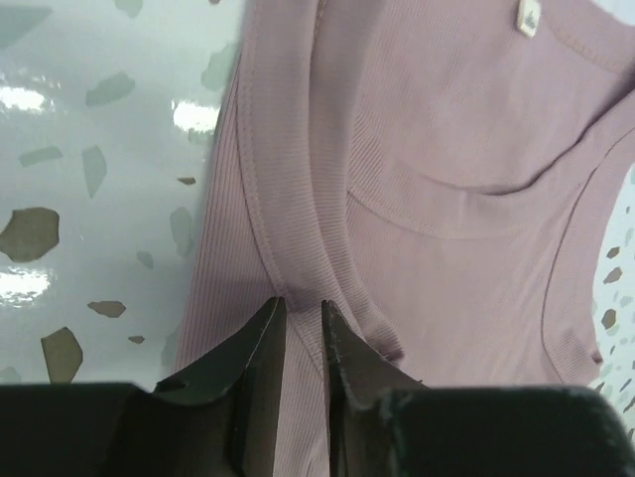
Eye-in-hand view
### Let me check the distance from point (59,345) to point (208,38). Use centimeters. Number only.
11.3

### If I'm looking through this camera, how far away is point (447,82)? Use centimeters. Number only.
16.7

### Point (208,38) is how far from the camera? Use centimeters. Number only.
12.3

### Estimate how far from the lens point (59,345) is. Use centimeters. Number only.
12.9

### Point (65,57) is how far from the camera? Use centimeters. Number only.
10.9

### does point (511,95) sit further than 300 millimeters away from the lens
No

